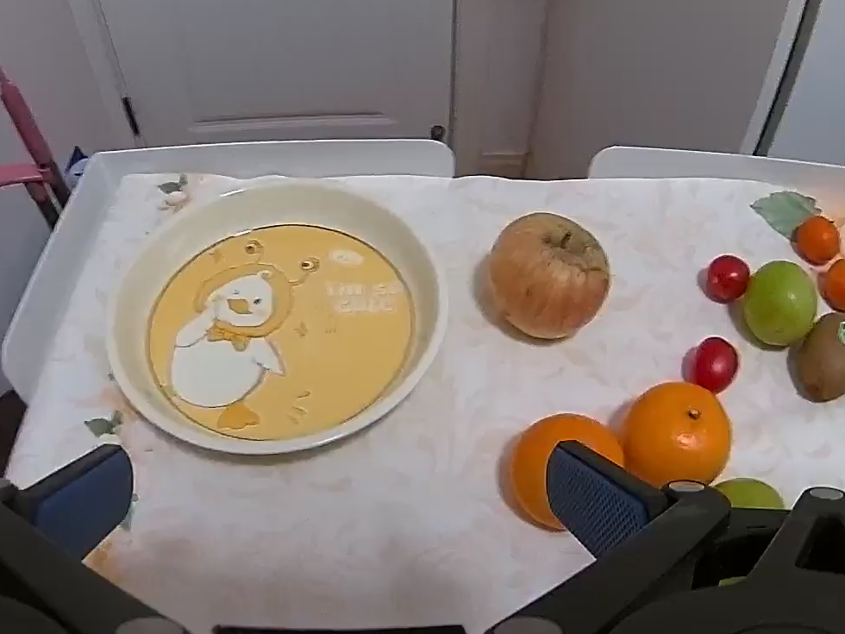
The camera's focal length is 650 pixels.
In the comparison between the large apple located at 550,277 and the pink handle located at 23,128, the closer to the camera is the large apple.
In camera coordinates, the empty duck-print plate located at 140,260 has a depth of 0.396 meters.
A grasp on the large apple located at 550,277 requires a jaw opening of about 0.071 meters.
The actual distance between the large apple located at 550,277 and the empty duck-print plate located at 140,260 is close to 0.247 meters.
